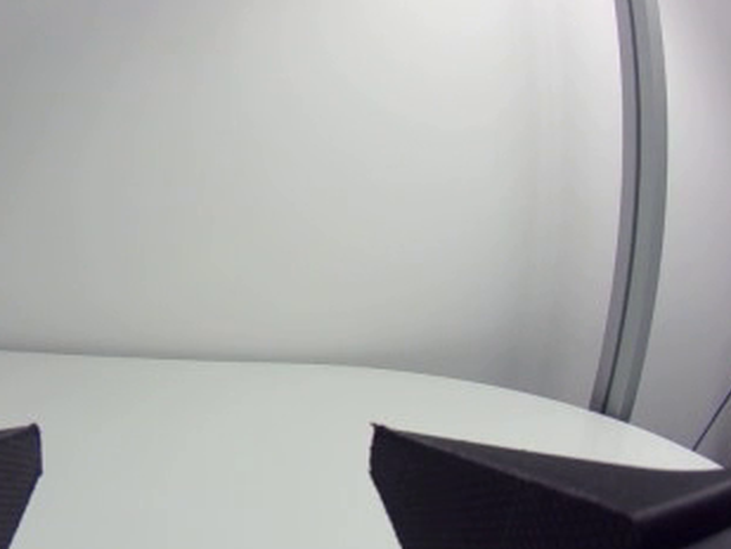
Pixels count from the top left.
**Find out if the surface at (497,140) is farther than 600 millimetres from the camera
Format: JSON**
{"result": true}

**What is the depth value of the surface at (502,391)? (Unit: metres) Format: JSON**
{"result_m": 0.745}

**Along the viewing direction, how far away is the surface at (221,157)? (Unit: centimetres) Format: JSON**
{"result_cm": 72.8}

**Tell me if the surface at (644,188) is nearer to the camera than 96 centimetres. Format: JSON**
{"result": true}

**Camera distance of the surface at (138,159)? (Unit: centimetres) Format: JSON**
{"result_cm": 69.6}

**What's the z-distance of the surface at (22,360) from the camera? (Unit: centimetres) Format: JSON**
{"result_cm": 63.3}

